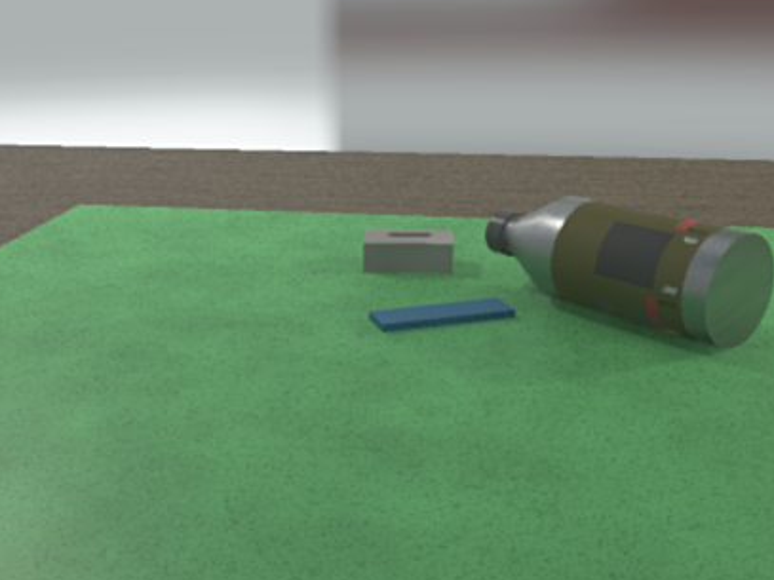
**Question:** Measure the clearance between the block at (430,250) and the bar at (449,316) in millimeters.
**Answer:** 75

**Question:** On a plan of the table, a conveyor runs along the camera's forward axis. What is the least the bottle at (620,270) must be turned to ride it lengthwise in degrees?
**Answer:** 41

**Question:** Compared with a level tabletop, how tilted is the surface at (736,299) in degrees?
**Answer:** 90

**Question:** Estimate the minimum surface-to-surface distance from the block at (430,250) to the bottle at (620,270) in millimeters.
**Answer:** 28

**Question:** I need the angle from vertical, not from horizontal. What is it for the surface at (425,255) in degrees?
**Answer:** 0

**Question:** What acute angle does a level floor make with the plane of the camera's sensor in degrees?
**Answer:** 73

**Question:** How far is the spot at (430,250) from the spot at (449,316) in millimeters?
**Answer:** 112

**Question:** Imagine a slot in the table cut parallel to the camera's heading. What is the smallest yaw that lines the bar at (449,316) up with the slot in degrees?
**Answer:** 71

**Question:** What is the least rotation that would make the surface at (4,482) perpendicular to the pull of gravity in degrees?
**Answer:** 0

